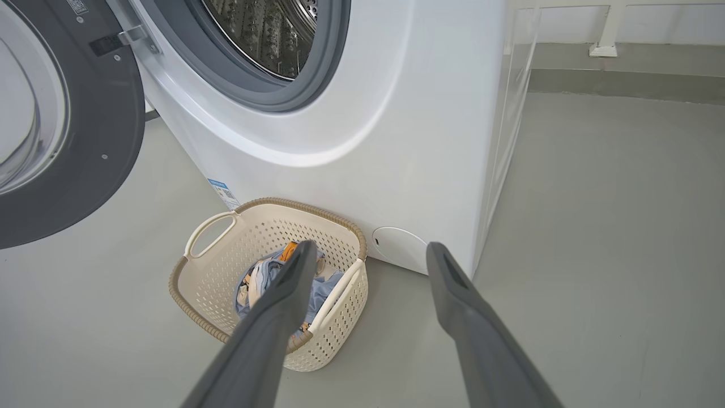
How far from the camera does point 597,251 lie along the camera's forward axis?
43.6cm

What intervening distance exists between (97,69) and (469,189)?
498 mm

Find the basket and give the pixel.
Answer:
(215,277)

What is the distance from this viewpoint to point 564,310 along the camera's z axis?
38.5 cm

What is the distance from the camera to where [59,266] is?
69.1cm

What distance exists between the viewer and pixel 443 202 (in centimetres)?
31.5

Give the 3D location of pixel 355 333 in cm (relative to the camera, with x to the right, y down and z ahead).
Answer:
(-0.8, 19.9, 42.4)

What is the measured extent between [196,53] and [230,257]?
0.32 m

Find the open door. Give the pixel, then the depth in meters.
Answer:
[102, 124], 0.387 meters

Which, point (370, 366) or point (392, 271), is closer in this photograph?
point (370, 366)

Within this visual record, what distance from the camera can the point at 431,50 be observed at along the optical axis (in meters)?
0.21

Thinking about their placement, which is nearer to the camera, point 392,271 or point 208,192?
point 392,271

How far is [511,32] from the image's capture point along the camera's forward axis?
0.603ft

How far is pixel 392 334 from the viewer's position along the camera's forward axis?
16.26 inches

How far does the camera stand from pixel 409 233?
0.39m

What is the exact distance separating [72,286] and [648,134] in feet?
4.46

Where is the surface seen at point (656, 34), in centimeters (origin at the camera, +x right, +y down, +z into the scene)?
(81.9, -46.5, 72.2)

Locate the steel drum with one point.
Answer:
[266,34]

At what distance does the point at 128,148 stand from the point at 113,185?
0.07 metres

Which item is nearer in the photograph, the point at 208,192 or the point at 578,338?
the point at 578,338
